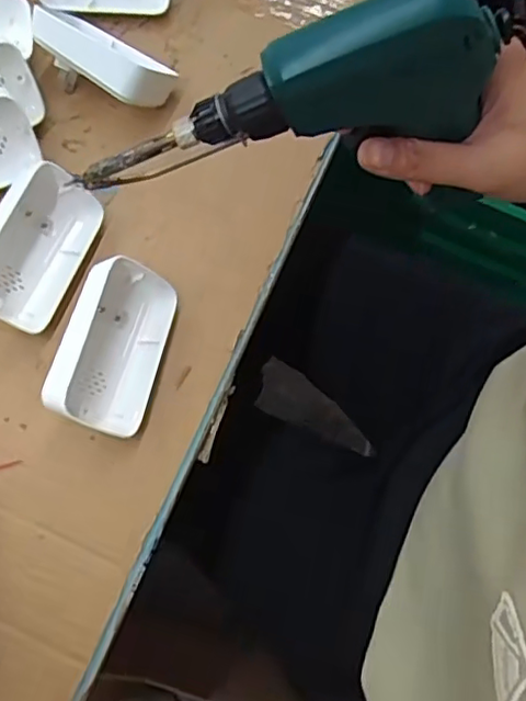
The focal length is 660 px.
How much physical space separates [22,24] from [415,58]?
32.4cm

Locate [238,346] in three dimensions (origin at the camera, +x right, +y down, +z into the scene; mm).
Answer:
(-16, -3, 409)

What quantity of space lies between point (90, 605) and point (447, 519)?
0.680 feet

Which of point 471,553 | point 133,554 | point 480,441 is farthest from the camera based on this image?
point 480,441

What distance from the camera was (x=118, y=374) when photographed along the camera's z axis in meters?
0.390

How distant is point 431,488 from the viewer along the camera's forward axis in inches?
17.86

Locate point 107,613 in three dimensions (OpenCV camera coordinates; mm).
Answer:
(-85, 142, 368)

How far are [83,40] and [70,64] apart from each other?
2.1 centimetres

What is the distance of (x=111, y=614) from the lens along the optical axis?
0.367m

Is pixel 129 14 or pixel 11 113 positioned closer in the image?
pixel 11 113

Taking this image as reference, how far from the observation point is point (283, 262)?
0.426m

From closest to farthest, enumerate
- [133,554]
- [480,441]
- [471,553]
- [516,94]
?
[516,94] → [471,553] → [133,554] → [480,441]

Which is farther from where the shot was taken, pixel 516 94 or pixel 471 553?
pixel 471 553

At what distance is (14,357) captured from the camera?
15.64 inches

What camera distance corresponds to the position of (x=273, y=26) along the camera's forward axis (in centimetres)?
46.6

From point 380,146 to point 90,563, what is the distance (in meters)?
0.272

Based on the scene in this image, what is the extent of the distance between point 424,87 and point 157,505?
264 mm

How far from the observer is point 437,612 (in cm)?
35.8

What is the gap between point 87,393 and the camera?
0.380m

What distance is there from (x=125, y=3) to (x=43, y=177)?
0.588 ft

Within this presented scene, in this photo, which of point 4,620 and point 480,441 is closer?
point 4,620

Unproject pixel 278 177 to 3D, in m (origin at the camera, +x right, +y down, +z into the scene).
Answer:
(0.010, -0.116, 0.431)

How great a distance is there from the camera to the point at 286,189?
438 millimetres
